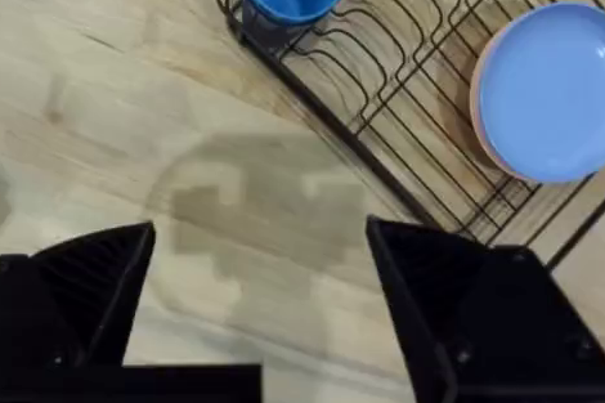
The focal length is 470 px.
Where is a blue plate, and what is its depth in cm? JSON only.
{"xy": [561, 76], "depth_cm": 49.0}
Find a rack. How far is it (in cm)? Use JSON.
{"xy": [375, 67], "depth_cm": 49.5}
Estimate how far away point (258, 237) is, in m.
0.49
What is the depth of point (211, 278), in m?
0.49
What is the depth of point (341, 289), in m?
0.51
